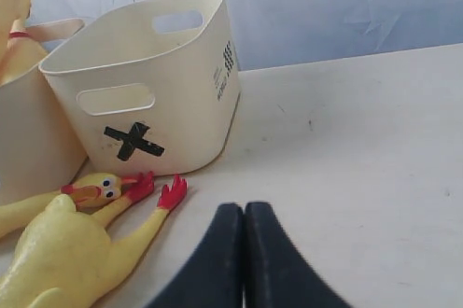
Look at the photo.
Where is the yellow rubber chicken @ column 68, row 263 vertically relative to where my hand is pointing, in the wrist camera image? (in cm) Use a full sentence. The up/down offset of the yellow rubber chicken @ column 68, row 263 from the tool axis, in the end effector's frame, is 14.9 cm down.
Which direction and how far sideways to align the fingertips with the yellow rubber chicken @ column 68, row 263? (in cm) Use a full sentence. Taken left-right from the claw, the yellow rubber chicken @ column 68, row 263 is located 12.5 cm left.
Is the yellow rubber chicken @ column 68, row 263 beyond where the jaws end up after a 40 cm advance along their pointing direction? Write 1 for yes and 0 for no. 0
